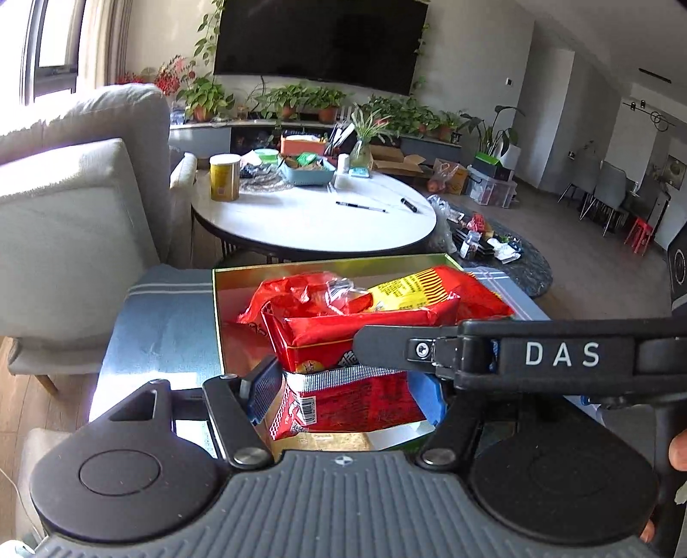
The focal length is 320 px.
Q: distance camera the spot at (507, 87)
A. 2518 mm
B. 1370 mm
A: A
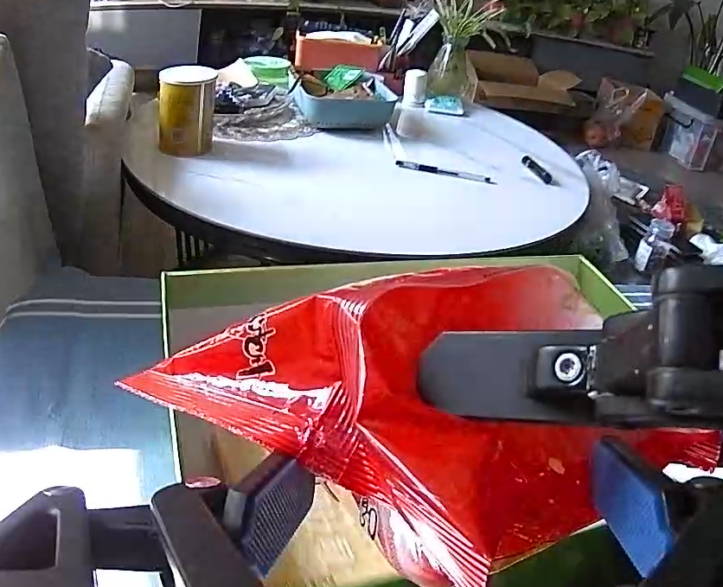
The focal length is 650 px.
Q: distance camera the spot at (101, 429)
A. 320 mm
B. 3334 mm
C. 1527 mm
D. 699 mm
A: A
